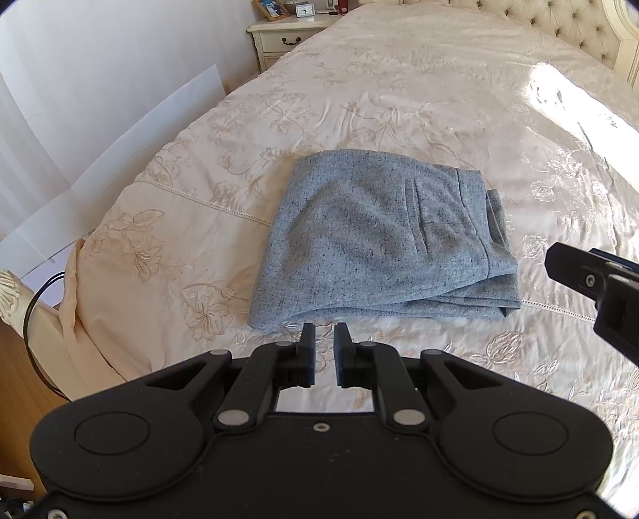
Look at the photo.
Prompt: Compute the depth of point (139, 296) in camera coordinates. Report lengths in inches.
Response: 13.4in.

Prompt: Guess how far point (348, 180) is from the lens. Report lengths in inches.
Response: 14.7in.

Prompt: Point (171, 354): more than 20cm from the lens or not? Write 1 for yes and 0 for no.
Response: 1

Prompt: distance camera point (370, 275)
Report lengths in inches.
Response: 12.1in.

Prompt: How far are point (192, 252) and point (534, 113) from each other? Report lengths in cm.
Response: 80.3cm.

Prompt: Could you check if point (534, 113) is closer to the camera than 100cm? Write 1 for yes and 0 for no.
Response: 1

